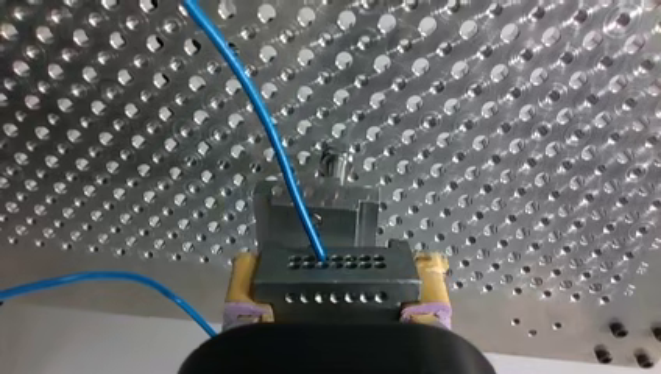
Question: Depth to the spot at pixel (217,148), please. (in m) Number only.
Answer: 0.283

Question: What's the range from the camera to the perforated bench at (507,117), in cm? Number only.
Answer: 25.6

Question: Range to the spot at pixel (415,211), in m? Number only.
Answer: 0.297

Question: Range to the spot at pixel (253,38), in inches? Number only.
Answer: 9.6

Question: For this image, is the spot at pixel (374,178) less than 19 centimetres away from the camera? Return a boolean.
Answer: False

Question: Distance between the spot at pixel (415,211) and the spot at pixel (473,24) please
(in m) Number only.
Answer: 0.116

